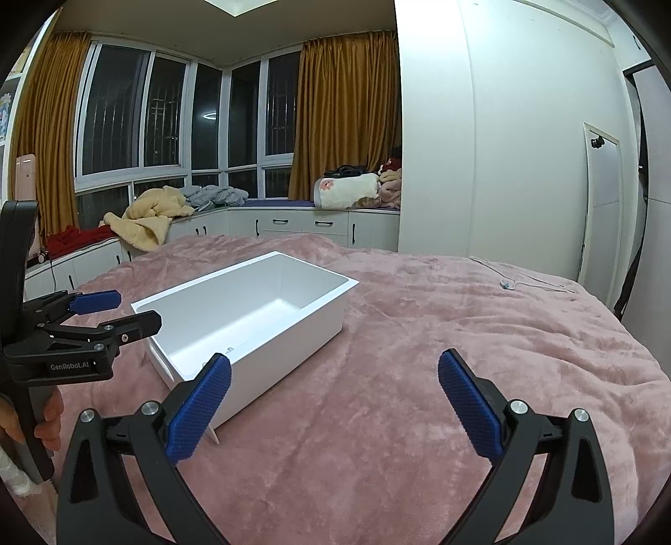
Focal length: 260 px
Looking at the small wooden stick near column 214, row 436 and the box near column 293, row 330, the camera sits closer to the small wooden stick.
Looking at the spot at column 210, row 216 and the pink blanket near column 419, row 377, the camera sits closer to the pink blanket near column 419, row 377.
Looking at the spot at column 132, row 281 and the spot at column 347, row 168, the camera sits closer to the spot at column 132, row 281.
